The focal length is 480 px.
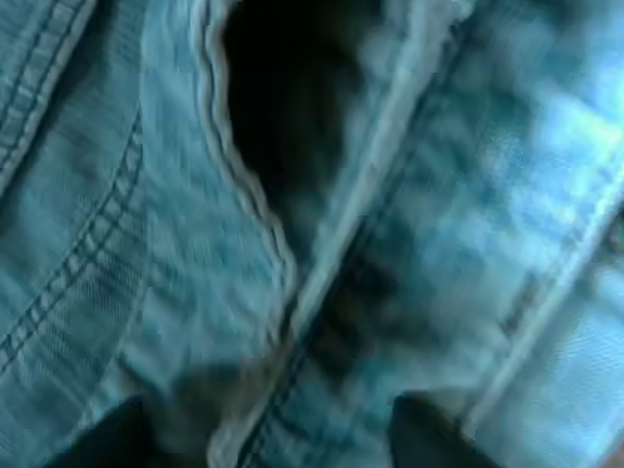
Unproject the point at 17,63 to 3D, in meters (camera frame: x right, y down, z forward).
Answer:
(-0.076, -0.044, 0.120)

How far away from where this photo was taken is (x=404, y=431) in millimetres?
85

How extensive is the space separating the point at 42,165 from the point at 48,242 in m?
0.021

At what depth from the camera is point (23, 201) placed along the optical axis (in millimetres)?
128

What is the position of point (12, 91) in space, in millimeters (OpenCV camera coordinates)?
(-79, -37, 121)

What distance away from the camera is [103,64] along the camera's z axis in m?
0.122

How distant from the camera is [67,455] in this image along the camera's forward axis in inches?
2.57

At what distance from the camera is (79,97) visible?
124 mm

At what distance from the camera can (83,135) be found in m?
0.126

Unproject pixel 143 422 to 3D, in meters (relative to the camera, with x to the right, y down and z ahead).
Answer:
(-0.031, 0.034, 0.085)

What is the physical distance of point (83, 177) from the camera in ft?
0.414

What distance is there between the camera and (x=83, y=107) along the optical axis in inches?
4.91

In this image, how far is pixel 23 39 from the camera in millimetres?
119
